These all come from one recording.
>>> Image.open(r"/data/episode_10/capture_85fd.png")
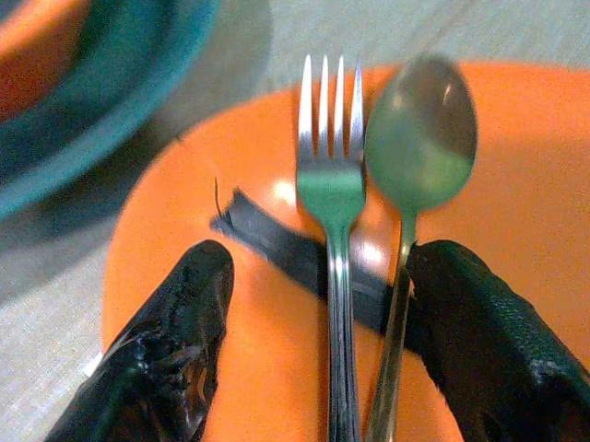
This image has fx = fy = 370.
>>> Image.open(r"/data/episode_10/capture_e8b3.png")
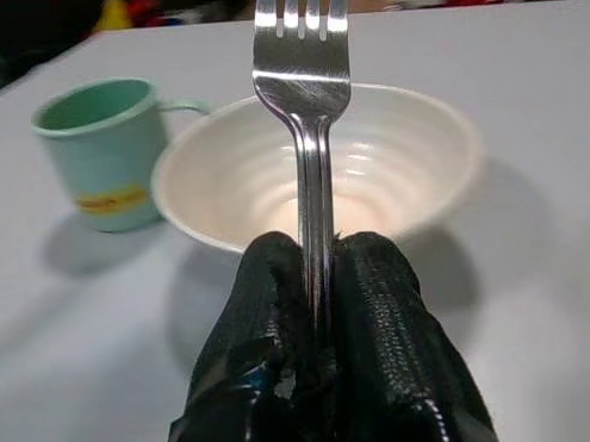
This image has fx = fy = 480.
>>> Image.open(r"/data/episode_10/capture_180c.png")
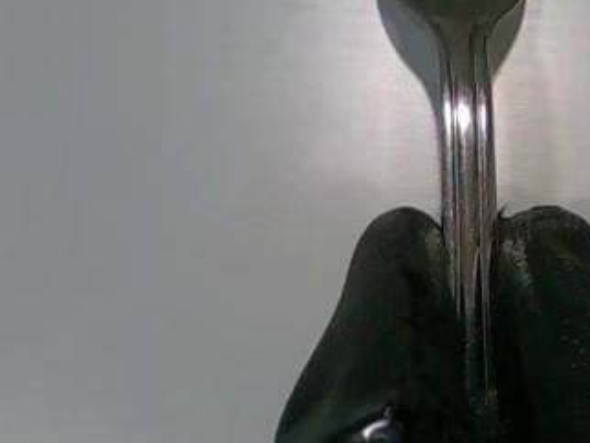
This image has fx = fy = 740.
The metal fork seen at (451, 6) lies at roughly 10 centimetres from the camera.
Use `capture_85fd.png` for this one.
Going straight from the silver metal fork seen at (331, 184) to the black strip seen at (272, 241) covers 3 centimetres.
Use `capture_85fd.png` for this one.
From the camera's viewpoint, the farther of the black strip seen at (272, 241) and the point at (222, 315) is the black strip seen at (272, 241).
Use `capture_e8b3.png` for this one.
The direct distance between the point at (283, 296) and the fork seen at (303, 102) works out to 6 centimetres.
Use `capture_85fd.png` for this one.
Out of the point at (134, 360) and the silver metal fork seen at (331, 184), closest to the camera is the point at (134, 360).
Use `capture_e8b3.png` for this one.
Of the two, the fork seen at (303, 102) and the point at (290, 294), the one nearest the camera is the point at (290, 294).
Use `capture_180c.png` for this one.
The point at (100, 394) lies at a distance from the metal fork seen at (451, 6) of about 7 centimetres.
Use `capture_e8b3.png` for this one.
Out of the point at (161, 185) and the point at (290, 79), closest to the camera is the point at (290, 79).
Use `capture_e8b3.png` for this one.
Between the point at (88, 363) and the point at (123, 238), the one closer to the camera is the point at (88, 363).
